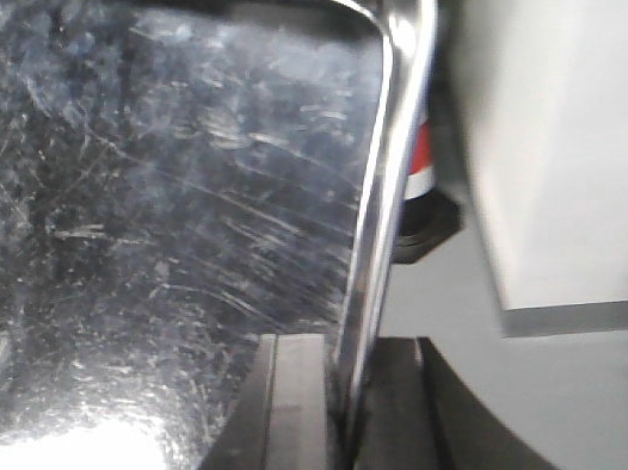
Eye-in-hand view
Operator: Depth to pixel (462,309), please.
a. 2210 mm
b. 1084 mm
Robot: b
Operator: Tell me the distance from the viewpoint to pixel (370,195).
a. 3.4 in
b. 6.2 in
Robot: b
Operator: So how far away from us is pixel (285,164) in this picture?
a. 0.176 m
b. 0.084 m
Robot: a
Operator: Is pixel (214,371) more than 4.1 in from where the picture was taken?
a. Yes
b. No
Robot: a
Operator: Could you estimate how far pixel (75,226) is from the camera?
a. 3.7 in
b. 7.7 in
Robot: b
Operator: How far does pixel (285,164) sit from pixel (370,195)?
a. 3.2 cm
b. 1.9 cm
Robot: a
